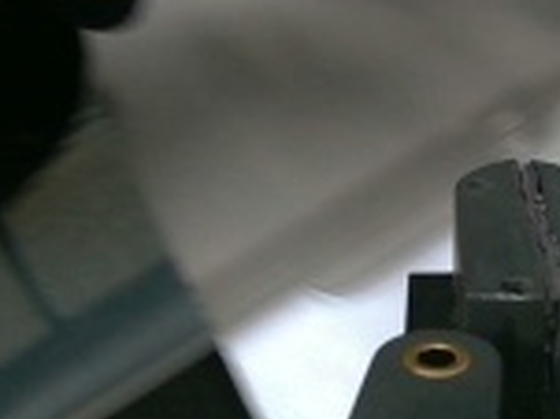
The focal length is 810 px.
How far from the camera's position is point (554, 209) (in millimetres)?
84

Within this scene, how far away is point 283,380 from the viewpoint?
5.97 inches

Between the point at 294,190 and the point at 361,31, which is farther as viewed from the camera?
the point at 361,31

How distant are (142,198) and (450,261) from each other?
0.076 meters

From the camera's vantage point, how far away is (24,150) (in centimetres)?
20.4

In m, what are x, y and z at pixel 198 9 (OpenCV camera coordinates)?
(-0.022, -0.056, 0.234)

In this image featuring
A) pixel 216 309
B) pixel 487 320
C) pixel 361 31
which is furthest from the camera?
pixel 361 31

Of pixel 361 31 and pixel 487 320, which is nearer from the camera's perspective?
pixel 487 320

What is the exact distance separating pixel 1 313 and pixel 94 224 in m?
0.026

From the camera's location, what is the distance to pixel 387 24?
19.8 centimetres

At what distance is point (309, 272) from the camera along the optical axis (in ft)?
0.528

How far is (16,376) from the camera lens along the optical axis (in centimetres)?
17.4

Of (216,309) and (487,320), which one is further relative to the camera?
(216,309)

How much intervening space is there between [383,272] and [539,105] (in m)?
0.047

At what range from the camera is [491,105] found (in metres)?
0.165

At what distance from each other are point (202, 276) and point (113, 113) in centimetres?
6.7

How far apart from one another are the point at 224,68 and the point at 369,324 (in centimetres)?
9.0

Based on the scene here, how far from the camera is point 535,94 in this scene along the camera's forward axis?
16.2 cm

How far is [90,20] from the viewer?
6.54 inches

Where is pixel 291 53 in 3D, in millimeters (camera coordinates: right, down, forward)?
(4, -39, 206)

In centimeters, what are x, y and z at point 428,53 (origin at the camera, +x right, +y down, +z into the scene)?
(3.5, -3.6, 18.4)

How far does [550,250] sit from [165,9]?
185 mm

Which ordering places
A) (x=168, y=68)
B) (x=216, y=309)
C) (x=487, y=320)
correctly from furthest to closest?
(x=168, y=68) > (x=216, y=309) > (x=487, y=320)
